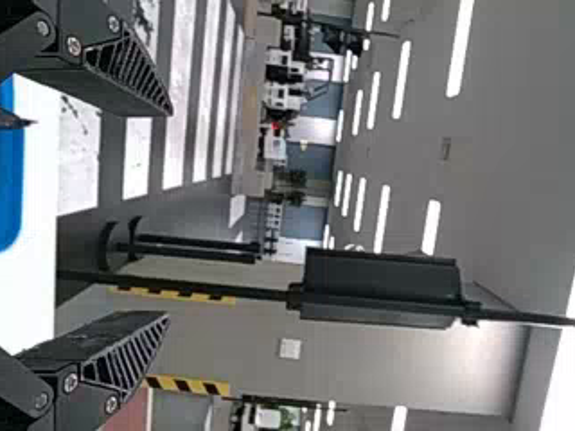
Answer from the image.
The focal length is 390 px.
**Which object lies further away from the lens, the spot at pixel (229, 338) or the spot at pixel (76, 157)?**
The spot at pixel (229, 338) lies farther out.

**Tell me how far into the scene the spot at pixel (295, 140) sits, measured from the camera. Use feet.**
Depth: 35.4 feet.

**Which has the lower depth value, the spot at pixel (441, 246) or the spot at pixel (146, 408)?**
It looks like the spot at pixel (146, 408) is nearer.

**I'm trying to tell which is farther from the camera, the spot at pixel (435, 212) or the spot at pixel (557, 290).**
The spot at pixel (435, 212).

